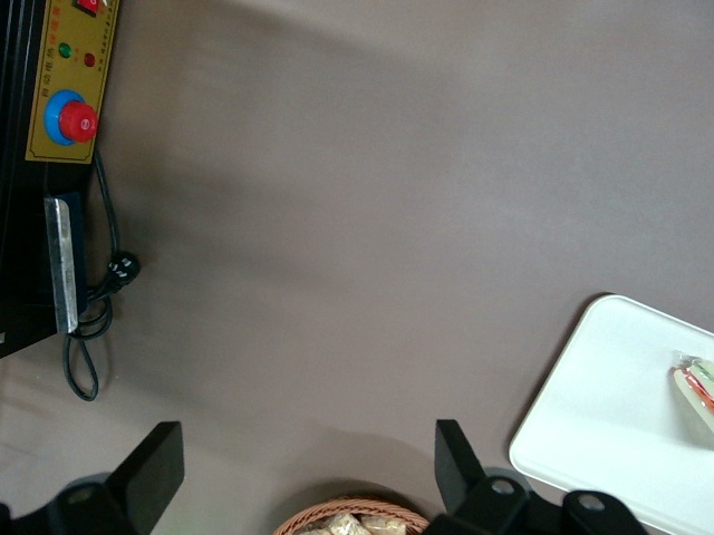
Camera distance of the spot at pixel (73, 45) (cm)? The spot at pixel (73, 45) sits about 41.8 centimetres away.
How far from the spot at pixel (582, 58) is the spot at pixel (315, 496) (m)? Just about 0.621 metres.
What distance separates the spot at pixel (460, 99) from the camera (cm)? 47.5 centimetres or so.
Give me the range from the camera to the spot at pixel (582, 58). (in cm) Roughly 46.0 centimetres from the viewpoint.
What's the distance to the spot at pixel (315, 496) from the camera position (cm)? It's about 57.9 centimetres away.
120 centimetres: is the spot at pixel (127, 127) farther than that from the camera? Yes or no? no
